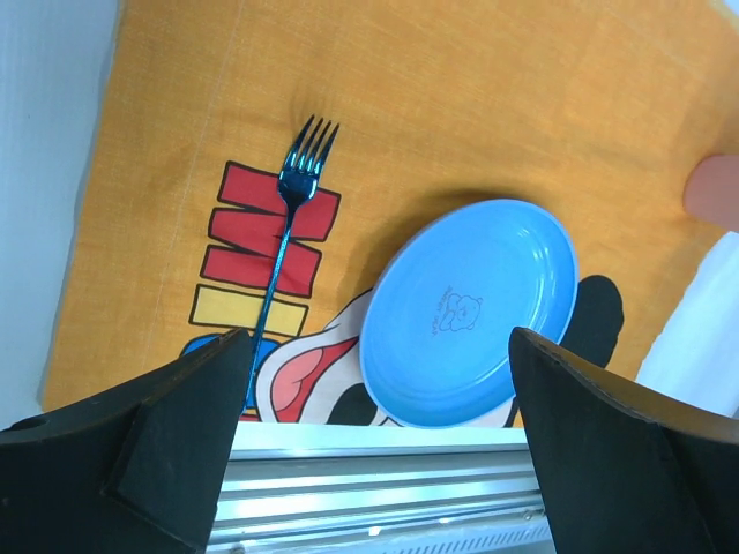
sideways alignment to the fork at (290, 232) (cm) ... left: 6
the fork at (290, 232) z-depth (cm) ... 29
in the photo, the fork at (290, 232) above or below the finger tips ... above
